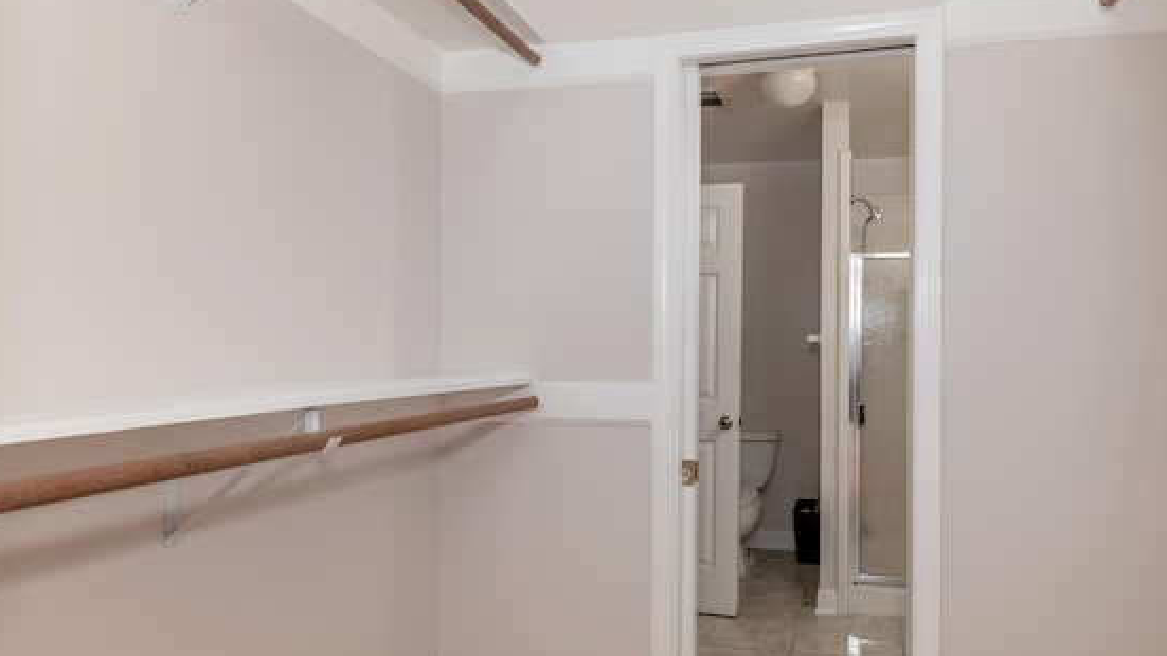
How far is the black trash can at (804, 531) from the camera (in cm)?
412.5
